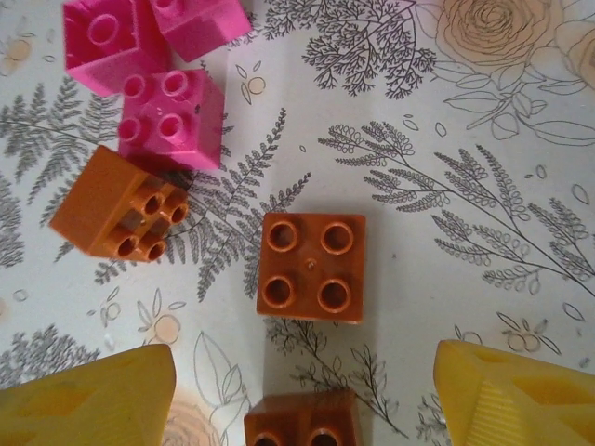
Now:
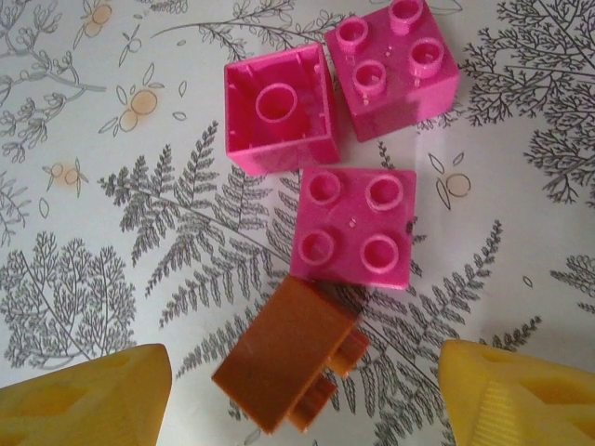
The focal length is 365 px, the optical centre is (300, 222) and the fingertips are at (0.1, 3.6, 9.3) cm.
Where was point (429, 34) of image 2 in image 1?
out of view
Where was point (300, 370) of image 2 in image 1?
[107, 206]
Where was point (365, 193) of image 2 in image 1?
[161, 86]
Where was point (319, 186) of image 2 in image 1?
[131, 85]
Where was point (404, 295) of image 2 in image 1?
[218, 172]
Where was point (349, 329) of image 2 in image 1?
[140, 175]
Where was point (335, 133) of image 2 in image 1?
[147, 48]
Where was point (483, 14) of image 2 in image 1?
out of view
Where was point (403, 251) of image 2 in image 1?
[193, 126]
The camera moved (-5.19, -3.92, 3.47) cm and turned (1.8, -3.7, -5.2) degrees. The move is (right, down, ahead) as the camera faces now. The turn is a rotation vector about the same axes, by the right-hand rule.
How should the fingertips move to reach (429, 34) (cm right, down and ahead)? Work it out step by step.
Same point in image 1: out of view, so can't triangulate
Depth ≈ 10.2 cm
Right of the camera = (x - centre x) · depth / focal length = (429 - 300) · 10.2 / 365 = 3.6 cm
Down from the camera = (y - centre y) · depth / focal length = (34 - 222) · 10.2 / 365 = -5.3 cm
Offset = (right, down, depth) - fingertips = (3.6, -5.3, 10.2) - (0.1, 3.6, 9.3) = (3.5, -8.9, 0.9) cm
Would the fingertips close on that exact spot? no
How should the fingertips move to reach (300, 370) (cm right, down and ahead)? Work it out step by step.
Same point in image 1: (107, 206)
Lens distortion: small
With the camera's turn undone = (107, 206) rotated by (-1.8, 3.7, 5.2) degrees = (138, 202)
Disparity in y = 202 - 370 = -168 px
Pixels from centre = 202 - 222 = -20 px
Depth = (focal length · move down - pixels from centre · move ahead) / disparity = (365 · (-3.92) - (-20) · 3.47) / (-168) = (-1430.8 - (-69.4)) / (-168) = -1361.4 / (-168) = 8.1 cm
Right of the camera = (x - centre x) · depth / focal length = (300 - 300) · 8.1 / 365 = 0.0 cm
Down from the camera = (y - centre y) · depth / focal length = (370 - 222) · 8.1 / 365 = 3.3 cm
Offset = (right, down, depth) - fingertips = (0.0, 3.3, 8.1) - (0.1, 3.6, 9.3) = (-0.1, -0.3, -1.2) cm
Would the fingertips close on that exact spot? yes
